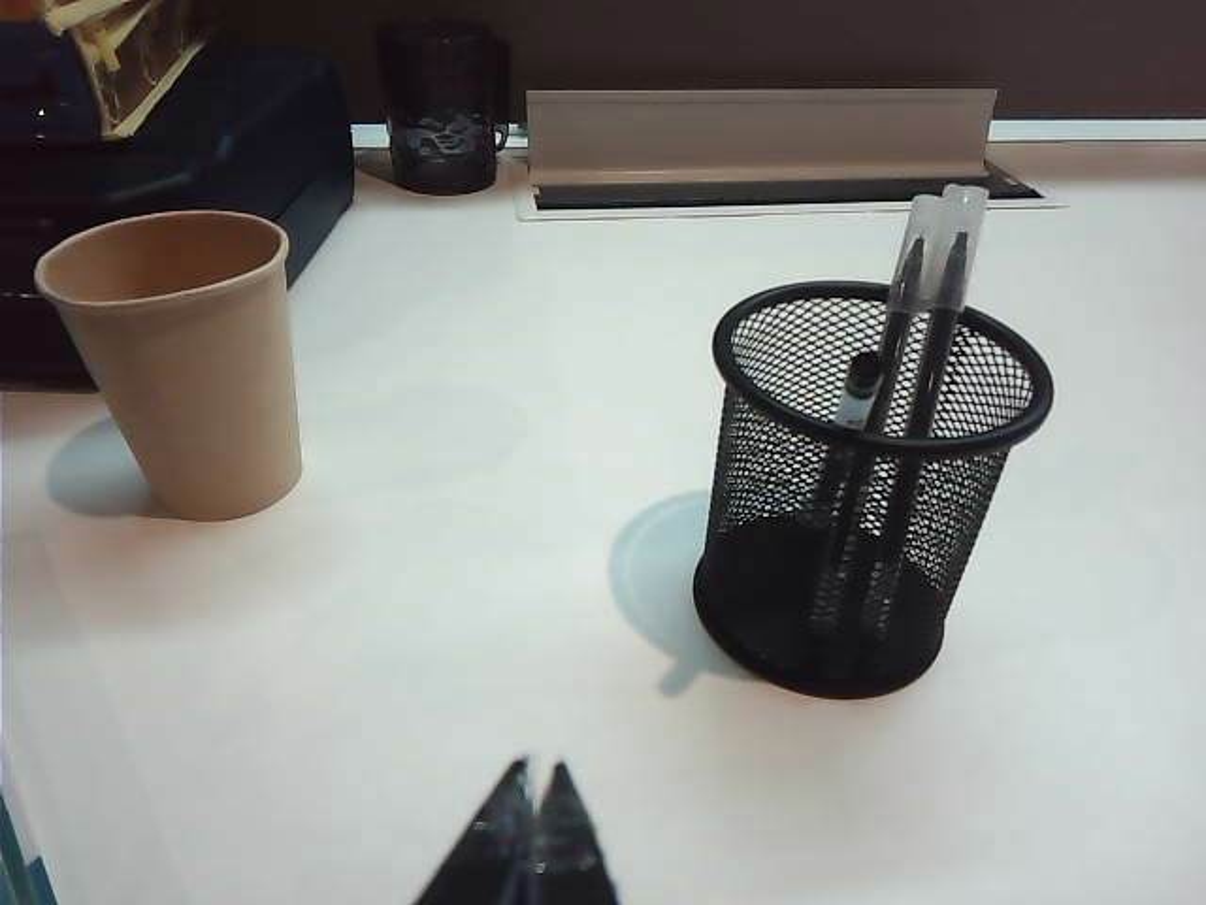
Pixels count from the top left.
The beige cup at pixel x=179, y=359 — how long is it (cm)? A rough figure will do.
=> Looks like 11 centimetres.
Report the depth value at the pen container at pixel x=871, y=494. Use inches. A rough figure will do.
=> Around 9 inches.
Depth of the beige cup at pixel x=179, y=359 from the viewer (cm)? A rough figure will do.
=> 27 centimetres from the camera.
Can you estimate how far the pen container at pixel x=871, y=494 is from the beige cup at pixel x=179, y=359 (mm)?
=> They're about 213 millimetres apart.
